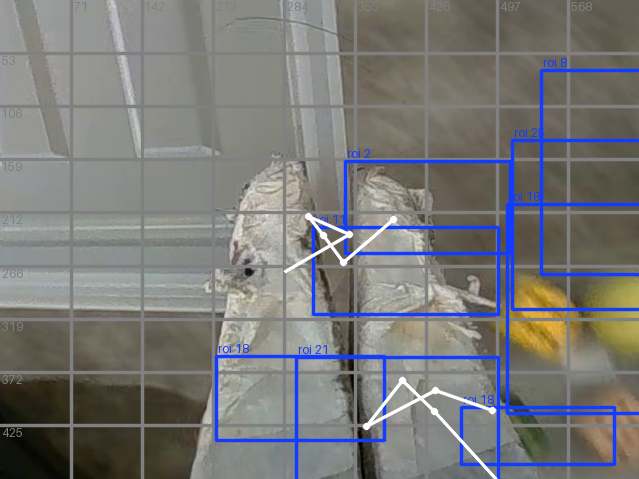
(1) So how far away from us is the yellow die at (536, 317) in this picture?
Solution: 56.1 centimetres
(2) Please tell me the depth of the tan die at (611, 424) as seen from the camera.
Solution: 56.4 centimetres
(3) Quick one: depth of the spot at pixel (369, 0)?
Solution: 62.8 centimetres
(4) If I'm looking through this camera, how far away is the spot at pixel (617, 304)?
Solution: 56.3 centimetres
